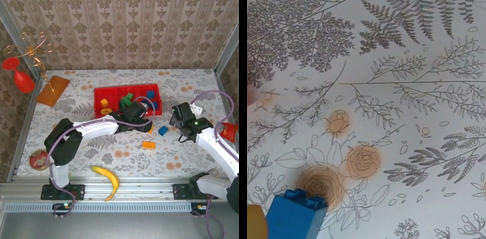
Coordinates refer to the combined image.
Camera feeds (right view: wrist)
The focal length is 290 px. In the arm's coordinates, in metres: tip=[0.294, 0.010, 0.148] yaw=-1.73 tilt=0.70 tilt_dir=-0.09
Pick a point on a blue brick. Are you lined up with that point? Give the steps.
Blue brick: at (295, 227)
Where the gripper would land, going straight down: (416, 199)
Gap right in the picture ≈ -0.081 m
Gap up in the picture ≈ -0.016 m
Picture right, in the arm's axes = (cos(yaw), sin(yaw)) = (cos(-1.73), sin(-1.73)) = (-0.159, -0.987)
Picture up, in the arm's axes = (-sin(yaw), cos(yaw)) = (0.987, -0.159)
Move = gap right · picture right + gap up · picture up = -0.081 · (-0.159, -0.987) + (-0.016) · (0.987, -0.159) = (-0.003, 0.082) m
Target = tip + move = (0.294, 0.010) + (-0.003, 0.082) = (0.291, 0.092) m
Length of the move = √((-0.003)² + 0.082²) = 0.082 m
Lined up (within 0.02 m)? 0.082 ≥ 0.02, so no
